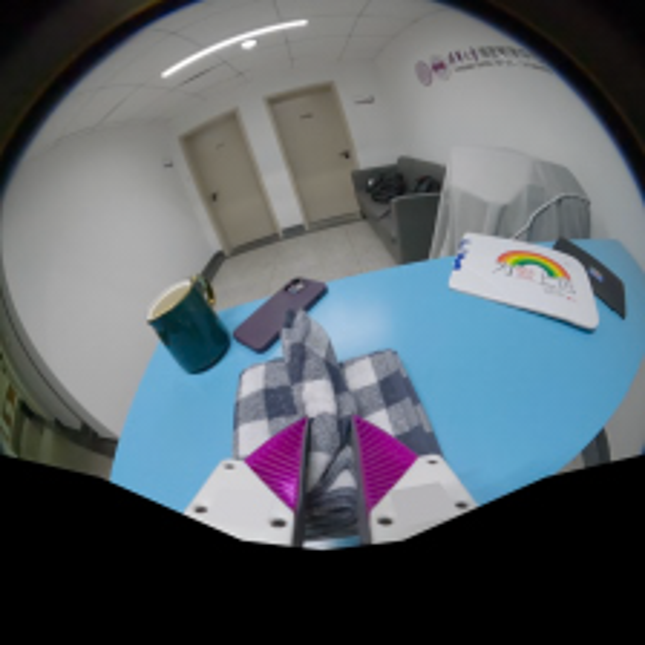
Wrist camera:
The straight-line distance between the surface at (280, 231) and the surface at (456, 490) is 376.9 centimetres.
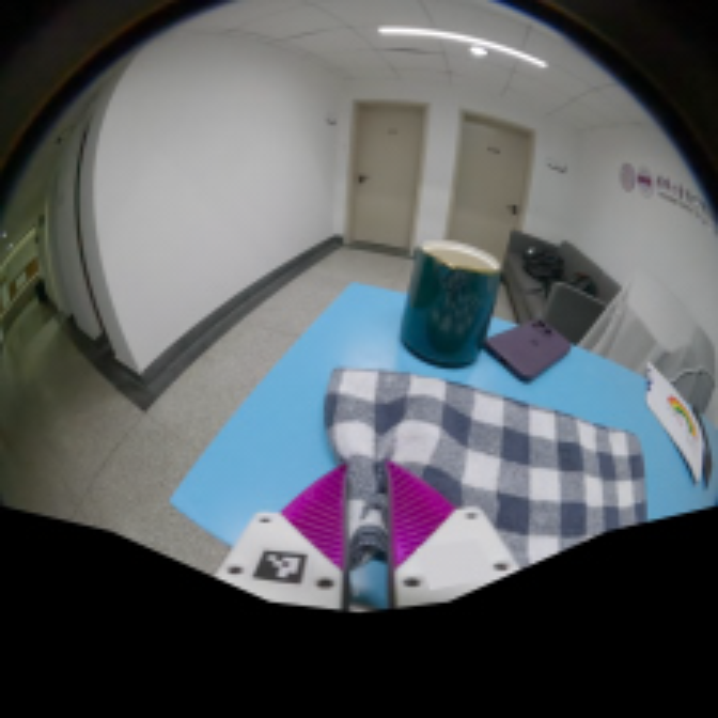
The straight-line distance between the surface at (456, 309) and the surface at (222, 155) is 209.2 centimetres.
